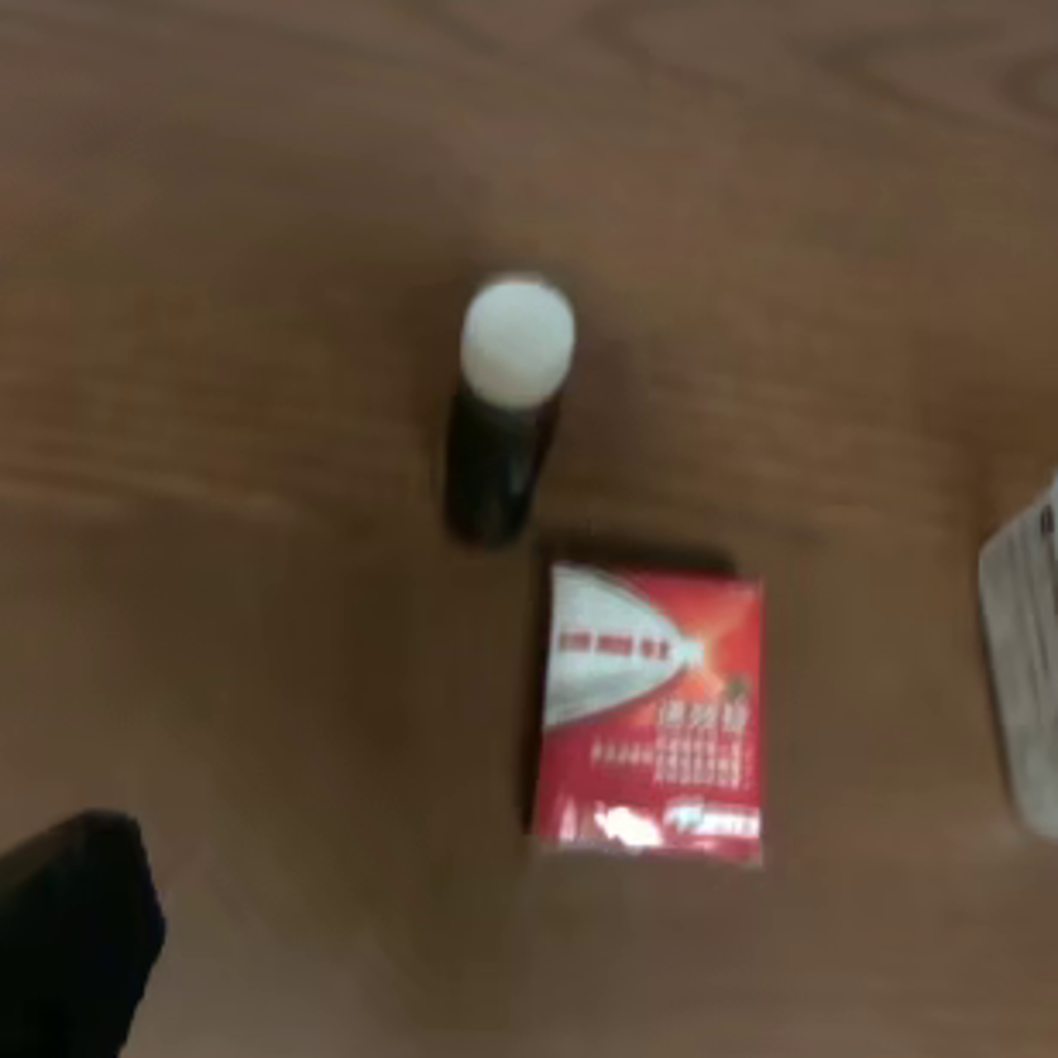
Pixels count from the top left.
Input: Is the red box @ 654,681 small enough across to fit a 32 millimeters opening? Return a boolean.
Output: False
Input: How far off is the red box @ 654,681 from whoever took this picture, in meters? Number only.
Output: 0.346
